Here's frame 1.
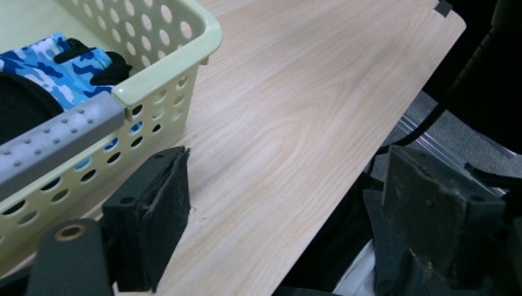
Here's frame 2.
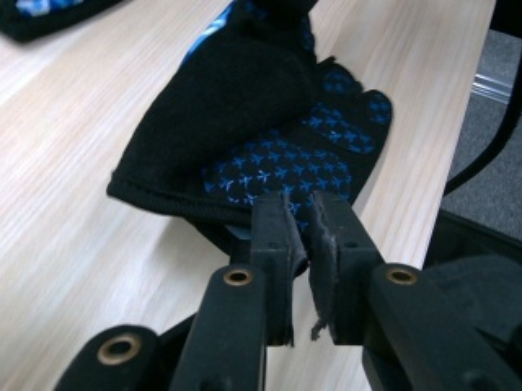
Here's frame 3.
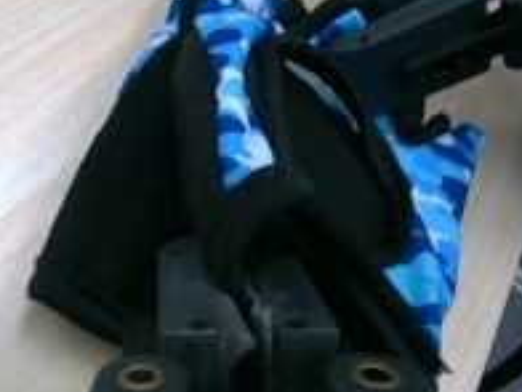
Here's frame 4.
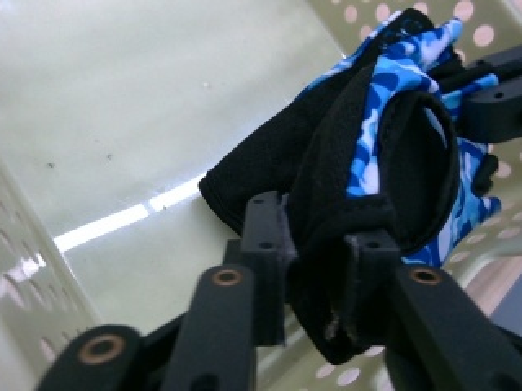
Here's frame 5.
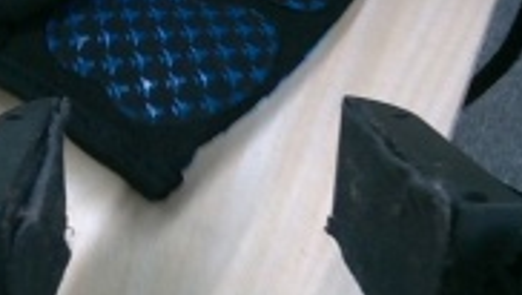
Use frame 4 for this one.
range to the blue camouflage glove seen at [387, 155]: 0.093m.
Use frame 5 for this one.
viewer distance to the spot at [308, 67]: 0.165m.
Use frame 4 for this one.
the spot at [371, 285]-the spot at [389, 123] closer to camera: The spot at [371, 285].
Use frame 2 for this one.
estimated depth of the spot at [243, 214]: 0.099m.
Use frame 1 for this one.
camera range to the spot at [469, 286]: 0.068m.
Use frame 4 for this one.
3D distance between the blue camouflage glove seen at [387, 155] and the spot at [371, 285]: 0.039m.
